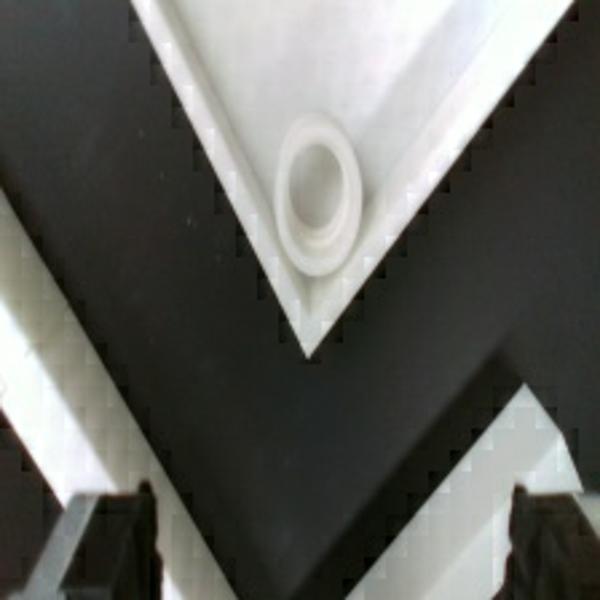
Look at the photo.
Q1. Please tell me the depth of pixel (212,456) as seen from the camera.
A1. 200 mm.

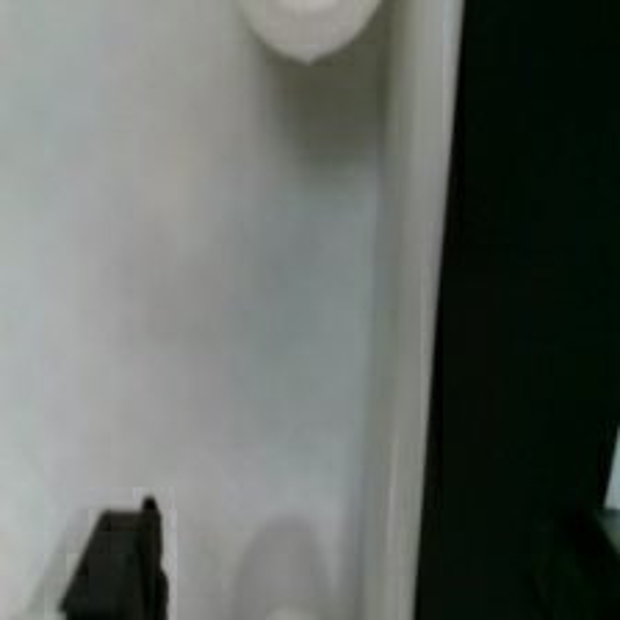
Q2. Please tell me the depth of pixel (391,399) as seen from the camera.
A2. 117 mm.

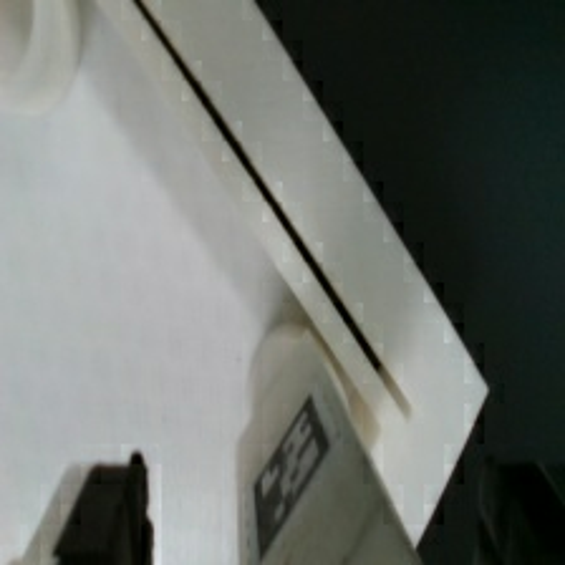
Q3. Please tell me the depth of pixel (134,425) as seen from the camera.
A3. 147 mm.

